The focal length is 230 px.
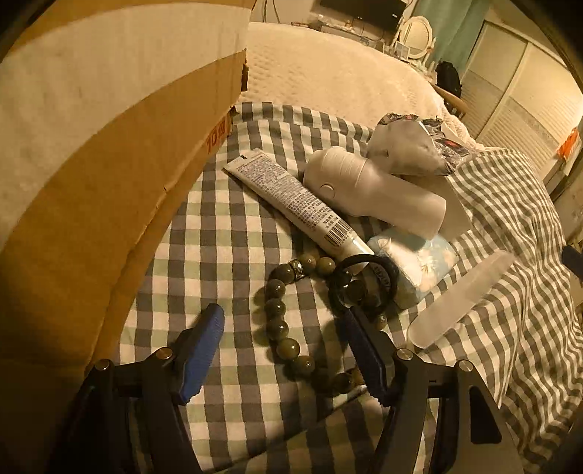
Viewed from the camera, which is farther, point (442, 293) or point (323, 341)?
point (442, 293)

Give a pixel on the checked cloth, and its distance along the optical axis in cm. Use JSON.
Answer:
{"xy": [226, 238], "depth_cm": 12.3}

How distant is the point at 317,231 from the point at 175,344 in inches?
3.61

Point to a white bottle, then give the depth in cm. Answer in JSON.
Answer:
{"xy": [374, 190], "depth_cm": 13.1}

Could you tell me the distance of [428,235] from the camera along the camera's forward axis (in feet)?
0.421

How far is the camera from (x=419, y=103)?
0.314m

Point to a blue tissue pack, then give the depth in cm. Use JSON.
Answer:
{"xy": [422, 264], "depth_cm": 12.4}

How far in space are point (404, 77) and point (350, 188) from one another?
41.9 centimetres

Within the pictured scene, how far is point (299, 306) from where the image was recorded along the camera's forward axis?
0.115m

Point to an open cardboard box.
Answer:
(107, 146)

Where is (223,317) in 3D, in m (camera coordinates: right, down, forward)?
(-0.032, 0.038, 0.101)

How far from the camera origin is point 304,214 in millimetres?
130

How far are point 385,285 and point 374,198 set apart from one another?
53 millimetres

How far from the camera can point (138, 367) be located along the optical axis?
57 millimetres

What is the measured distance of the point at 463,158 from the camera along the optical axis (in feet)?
0.416

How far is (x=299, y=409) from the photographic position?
84mm

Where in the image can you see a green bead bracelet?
(276,307)

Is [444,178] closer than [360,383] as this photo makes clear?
No

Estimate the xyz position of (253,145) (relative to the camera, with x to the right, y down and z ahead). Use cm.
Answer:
(-2.8, -7.0, 16.4)

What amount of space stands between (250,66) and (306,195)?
188 millimetres

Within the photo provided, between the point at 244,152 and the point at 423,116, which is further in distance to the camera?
the point at 423,116

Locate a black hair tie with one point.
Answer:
(392, 279)

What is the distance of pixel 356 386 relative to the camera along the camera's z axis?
93mm
